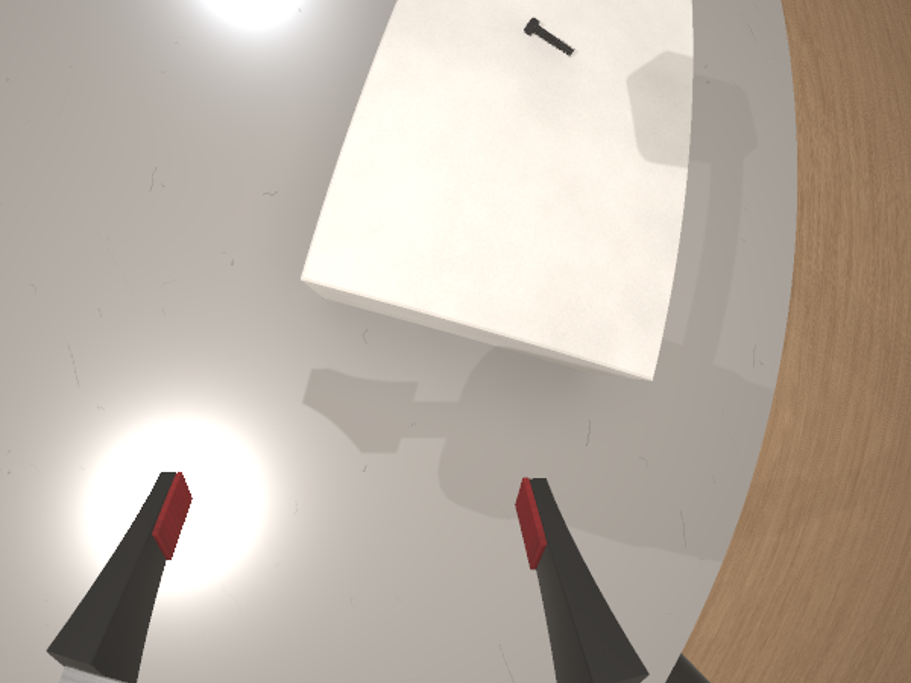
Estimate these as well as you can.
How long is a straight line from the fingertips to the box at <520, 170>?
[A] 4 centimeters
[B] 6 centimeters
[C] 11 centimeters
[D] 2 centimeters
C
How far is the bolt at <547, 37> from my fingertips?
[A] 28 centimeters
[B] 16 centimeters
B
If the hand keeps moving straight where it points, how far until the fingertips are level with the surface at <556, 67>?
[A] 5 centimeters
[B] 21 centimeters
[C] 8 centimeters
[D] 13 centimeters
C
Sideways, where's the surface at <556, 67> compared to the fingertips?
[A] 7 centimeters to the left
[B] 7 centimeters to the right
B
